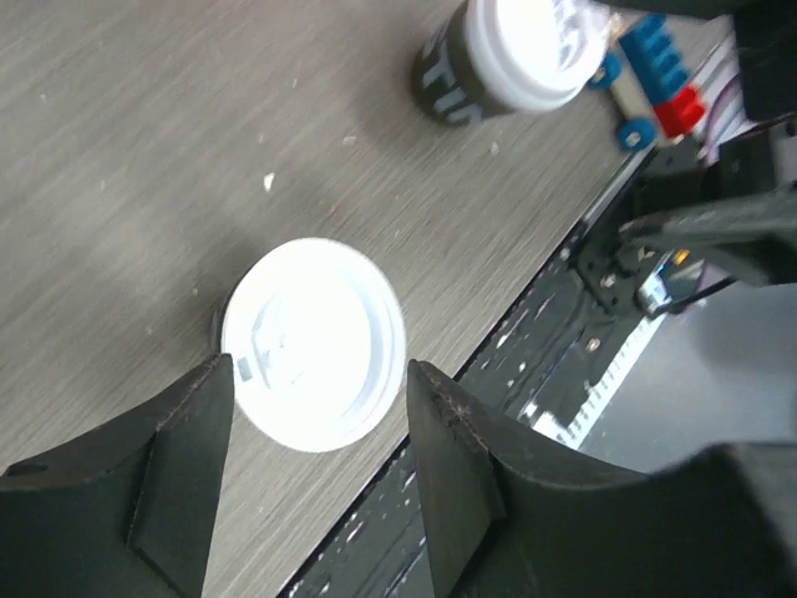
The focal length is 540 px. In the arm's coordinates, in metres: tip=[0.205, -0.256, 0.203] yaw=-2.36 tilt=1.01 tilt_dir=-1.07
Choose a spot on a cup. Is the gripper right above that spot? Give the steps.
Cup: at (313, 343)
Spot straight below the gripper: (245, 359)
Gap right in the picture ≈ 0.031 m
Gap up in the picture ≈ 0.006 m
Picture right, in the arm's axes = (cos(yaw), sin(yaw)) = (cos(-2.36), sin(-2.36)) = (-0.710, -0.704)
Picture up, in the arm's axes = (-sin(yaw), cos(yaw)) = (0.704, -0.710)
Move = gap right × picture right + gap up × picture up = 0.031 × (-0.710, -0.704) + 0.006 × (0.704, -0.710) = (-0.018, -0.026) m
Target = tip + move = (0.205, -0.256) + (-0.018, -0.026) = (0.187, -0.282) m
Length of the move = √((-0.018)² + (-0.026)²) = 0.032 m
Lined up (within 0.02 m)? 0.032 ≥ 0.02, so no
